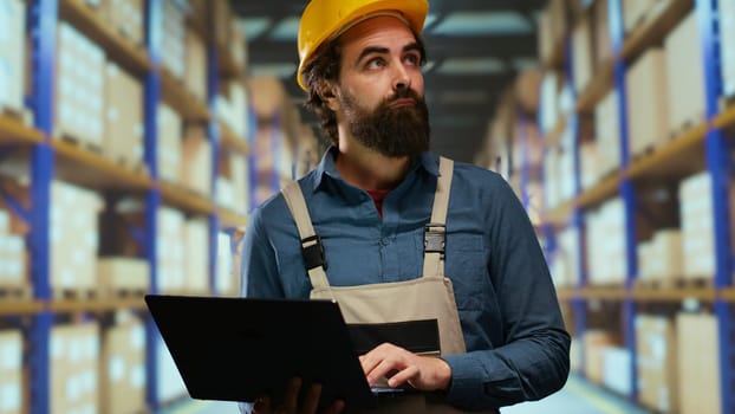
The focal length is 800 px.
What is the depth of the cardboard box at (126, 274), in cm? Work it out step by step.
Opposite edges: (97, 274), (149, 274)
True size ≈ 29.4 cm
Size in the image = 149 − 97 = 52 px
Distance from the camera = focal length × true size / size in the image = 800 × 29.4 / 52 = 452.3 cm
